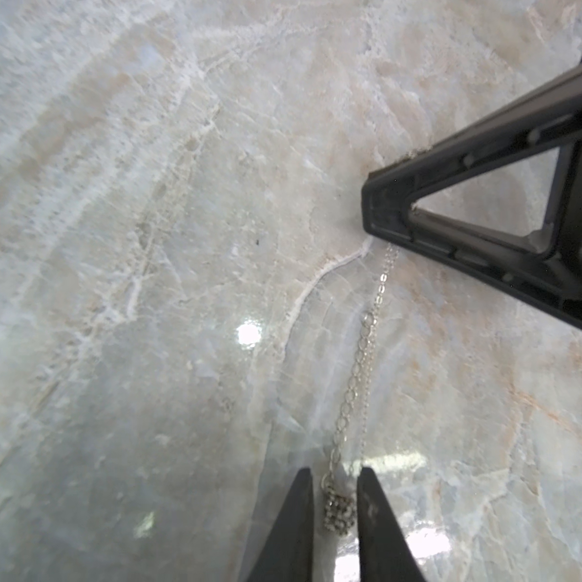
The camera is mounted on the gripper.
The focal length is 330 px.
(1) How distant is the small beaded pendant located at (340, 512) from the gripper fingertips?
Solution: 0.012 meters
